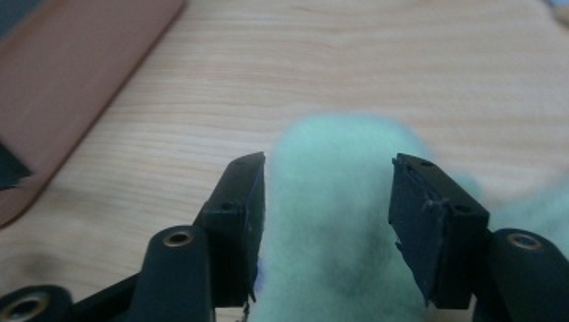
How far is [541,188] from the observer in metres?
0.131

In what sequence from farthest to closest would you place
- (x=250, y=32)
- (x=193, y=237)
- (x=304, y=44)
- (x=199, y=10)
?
1. (x=199, y=10)
2. (x=250, y=32)
3. (x=304, y=44)
4. (x=193, y=237)

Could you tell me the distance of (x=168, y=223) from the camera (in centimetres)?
17.9

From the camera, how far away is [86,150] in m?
0.237

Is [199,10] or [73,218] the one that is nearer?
[73,218]

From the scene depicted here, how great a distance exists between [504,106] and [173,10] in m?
0.266

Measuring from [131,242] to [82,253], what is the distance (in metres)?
0.031

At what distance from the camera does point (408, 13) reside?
215 mm

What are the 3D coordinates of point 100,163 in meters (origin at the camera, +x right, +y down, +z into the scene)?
(-0.118, 0.002, 0.224)

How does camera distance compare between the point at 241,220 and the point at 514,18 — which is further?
the point at 514,18

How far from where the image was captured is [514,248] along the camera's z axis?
6.5cm

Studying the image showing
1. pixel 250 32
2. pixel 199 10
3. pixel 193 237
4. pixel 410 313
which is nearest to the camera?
pixel 193 237

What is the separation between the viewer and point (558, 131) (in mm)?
141

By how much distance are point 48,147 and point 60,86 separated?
0.133 ft

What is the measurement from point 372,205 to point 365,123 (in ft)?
0.150

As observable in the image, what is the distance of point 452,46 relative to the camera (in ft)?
0.613

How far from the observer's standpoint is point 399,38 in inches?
8.04

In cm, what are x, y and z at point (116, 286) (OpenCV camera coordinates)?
(-3.2, 2.4, 6.6)

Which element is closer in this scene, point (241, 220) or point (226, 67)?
point (241, 220)

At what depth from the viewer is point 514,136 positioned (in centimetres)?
14.6

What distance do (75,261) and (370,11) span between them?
0.231 meters

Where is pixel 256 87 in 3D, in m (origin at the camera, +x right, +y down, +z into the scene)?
(-0.017, -0.046, 0.218)
